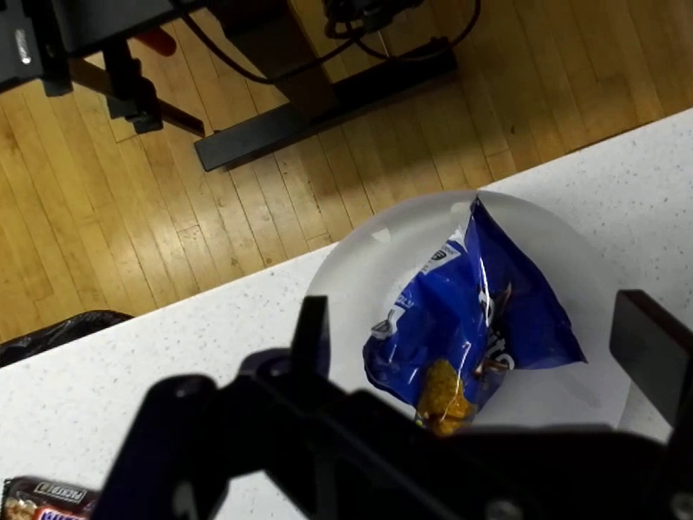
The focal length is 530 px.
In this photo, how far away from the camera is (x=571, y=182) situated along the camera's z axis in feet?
1.254

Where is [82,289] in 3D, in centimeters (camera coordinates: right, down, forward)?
(-66.6, 7.4, 137.6)

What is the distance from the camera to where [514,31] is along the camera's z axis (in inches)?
46.96

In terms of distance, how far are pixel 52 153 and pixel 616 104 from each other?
4.442 feet

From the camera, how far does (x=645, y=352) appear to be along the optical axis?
13.7 centimetres

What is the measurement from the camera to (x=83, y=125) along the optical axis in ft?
4.377

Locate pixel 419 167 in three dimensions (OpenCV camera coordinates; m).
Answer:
(0.177, -0.223, 1.266)

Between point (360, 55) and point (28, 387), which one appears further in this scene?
point (360, 55)

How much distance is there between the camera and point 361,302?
0.375m

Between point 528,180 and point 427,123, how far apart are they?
907mm

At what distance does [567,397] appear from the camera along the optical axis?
35.7 centimetres

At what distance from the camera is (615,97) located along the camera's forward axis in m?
1.182

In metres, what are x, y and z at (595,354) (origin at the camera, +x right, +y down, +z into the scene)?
(0.159, 0.061, 0.331)

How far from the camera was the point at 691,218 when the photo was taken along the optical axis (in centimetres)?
37.9

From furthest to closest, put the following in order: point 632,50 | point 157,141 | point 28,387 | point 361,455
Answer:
point 157,141
point 632,50
point 28,387
point 361,455

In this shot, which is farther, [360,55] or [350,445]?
[360,55]

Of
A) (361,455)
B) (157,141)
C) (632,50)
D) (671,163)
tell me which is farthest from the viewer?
(157,141)

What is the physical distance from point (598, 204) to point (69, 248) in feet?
4.335

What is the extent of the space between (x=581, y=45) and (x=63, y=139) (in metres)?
1.251

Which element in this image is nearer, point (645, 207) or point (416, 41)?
point (645, 207)

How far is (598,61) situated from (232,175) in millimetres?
894

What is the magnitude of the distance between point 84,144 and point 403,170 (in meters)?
0.787

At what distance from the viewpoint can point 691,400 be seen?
0.092m
